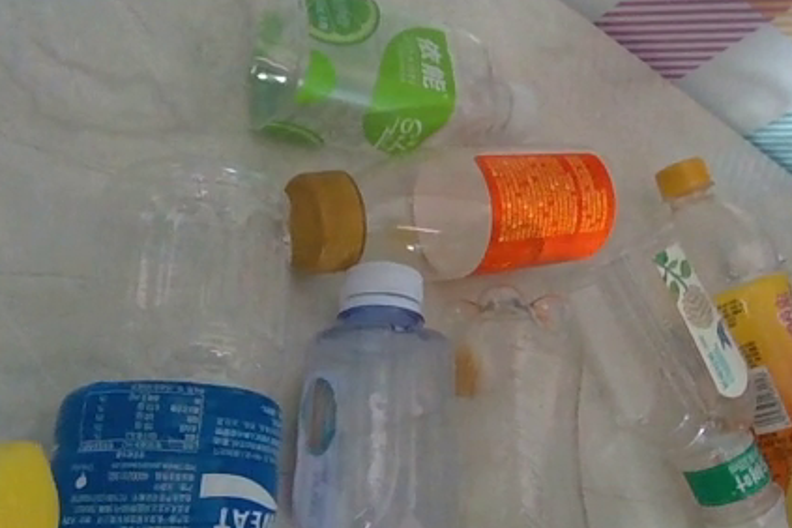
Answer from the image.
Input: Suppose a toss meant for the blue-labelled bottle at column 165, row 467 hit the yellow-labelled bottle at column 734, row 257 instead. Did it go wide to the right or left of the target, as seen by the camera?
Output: right
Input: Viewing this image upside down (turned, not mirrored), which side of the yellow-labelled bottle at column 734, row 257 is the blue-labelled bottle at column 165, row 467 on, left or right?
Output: right
